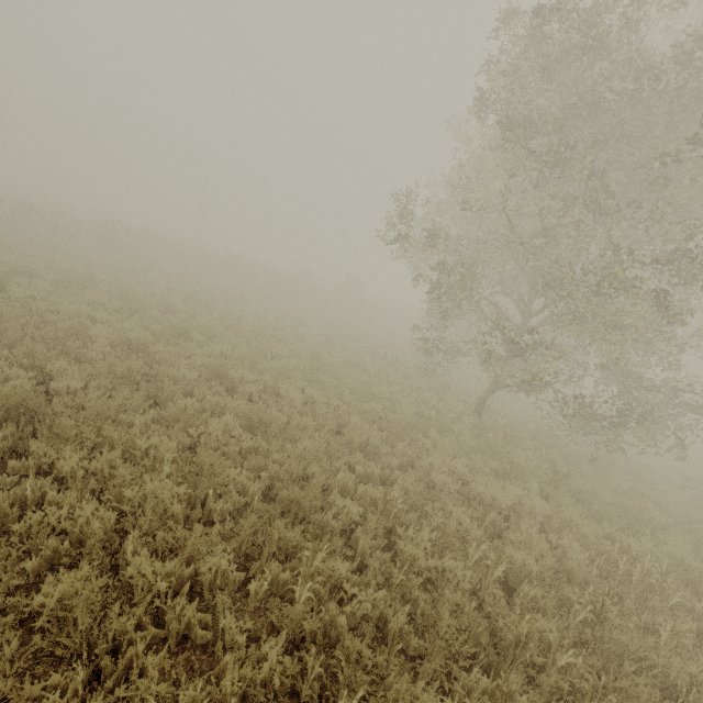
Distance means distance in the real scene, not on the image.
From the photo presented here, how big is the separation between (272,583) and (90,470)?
9.18 feet

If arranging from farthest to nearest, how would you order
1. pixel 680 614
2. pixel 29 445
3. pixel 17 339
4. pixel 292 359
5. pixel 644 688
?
1. pixel 292 359
2. pixel 17 339
3. pixel 680 614
4. pixel 29 445
5. pixel 644 688

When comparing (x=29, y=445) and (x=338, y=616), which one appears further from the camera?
(x=29, y=445)

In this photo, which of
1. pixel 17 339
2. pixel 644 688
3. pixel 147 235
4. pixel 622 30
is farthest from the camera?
pixel 147 235

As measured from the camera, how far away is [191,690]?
2797 mm

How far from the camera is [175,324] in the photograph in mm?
11406

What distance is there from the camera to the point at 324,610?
146 inches

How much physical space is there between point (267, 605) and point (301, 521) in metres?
1.45

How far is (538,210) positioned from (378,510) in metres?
8.70

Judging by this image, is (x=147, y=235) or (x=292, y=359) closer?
(x=292, y=359)

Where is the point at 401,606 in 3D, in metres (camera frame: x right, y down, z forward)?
(0.59, 3.01, 4.15)

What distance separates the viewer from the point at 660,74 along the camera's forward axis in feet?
24.2

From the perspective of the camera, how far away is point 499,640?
4363 mm

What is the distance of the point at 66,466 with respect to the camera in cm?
430

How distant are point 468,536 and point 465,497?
6.74 feet

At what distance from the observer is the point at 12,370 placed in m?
6.13

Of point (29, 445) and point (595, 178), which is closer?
point (29, 445)

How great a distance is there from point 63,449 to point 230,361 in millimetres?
5083

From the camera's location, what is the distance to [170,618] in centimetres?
325

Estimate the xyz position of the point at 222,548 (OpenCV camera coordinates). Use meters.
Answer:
(-1.44, 2.20, 3.93)

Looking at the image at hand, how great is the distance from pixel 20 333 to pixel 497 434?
1192 cm

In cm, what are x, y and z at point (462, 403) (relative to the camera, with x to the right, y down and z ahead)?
(383, 179, 1209)
